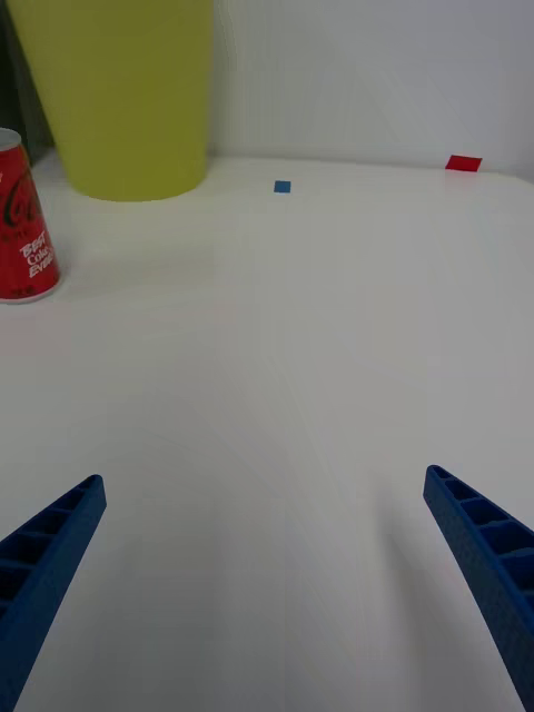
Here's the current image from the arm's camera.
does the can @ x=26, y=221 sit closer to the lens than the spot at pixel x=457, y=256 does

Yes.

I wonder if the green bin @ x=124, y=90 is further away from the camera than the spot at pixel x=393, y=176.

No.

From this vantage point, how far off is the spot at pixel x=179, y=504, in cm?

20.0 cm.

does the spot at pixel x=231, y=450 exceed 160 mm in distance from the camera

Yes.

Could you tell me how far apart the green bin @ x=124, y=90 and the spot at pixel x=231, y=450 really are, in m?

0.344 m.

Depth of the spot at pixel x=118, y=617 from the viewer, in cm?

16.4 cm.

